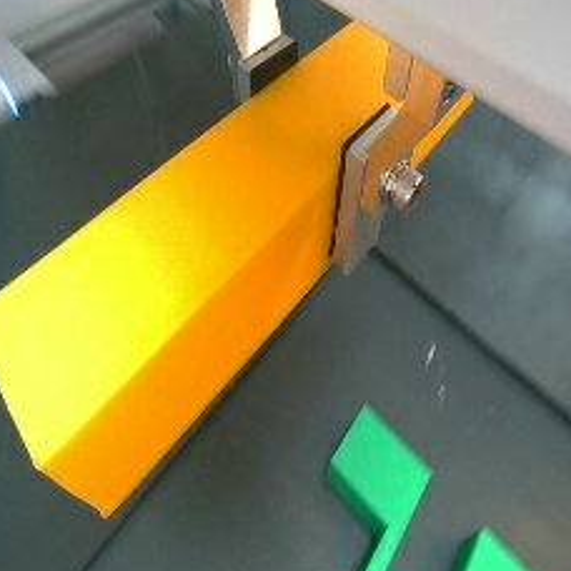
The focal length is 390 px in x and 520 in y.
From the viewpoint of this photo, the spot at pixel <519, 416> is 34.7 cm away.
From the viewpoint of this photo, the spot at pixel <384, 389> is 35.0 cm away.
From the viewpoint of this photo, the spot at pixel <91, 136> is 25.8 cm away.
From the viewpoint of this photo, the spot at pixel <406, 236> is 40.3 cm away.
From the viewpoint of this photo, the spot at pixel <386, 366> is 36.0 cm away.
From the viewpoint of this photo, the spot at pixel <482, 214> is 37.2 cm away.
